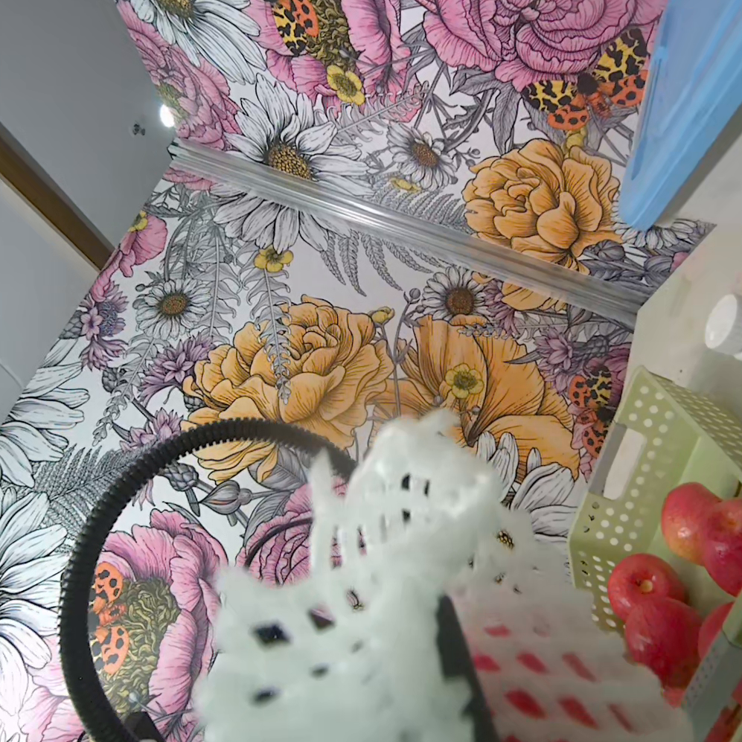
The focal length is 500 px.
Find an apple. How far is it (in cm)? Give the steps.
Position in the image: (641, 579)
Opposite edges: (607, 593), (674, 572)
Size in the image = √((674 − 607)² + (593 − 572)²) = 70 px
True size ≈ 5.9 cm
Depth = focal length × true size / size in the image = 500 × 5.9 / 70 = 42.1 cm
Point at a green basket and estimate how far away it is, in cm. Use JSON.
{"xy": [602, 536], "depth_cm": 54.4}
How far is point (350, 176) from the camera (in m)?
0.919
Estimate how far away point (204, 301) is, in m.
0.913
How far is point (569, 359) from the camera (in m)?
0.861
